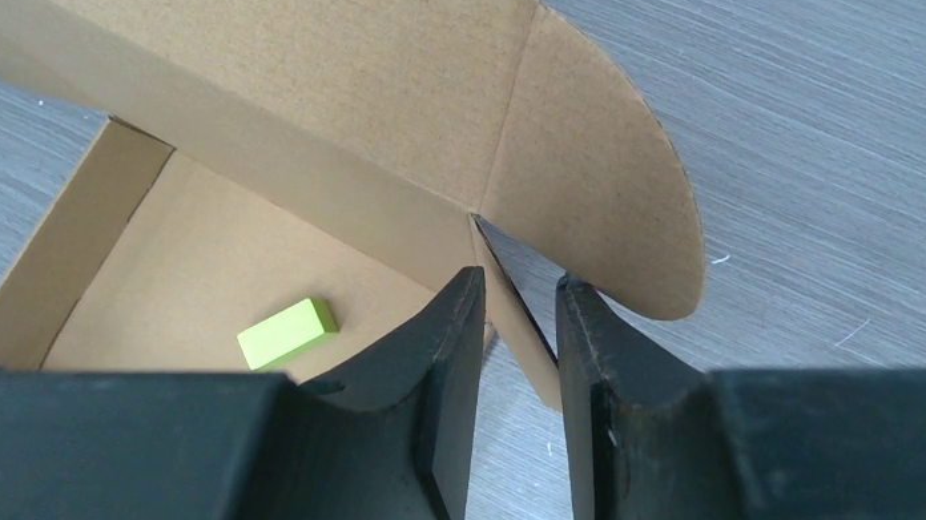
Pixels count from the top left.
Prompt: As the picture shows it, must the cardboard at [353, 89] be moved right or left so that it lines up with the unmoving gripper?
(A) left
(B) right
Response: B

Prompt: To land on the cardboard at [353, 89], should the green block at [301, 326] move up or down on screen?
(A) down
(B) up
Response: B

Prompt: Does the green block at [301, 326] lie farther from the camera than the cardboard at [353, 89], or closer to it?
(A) closer
(B) farther
Response: B

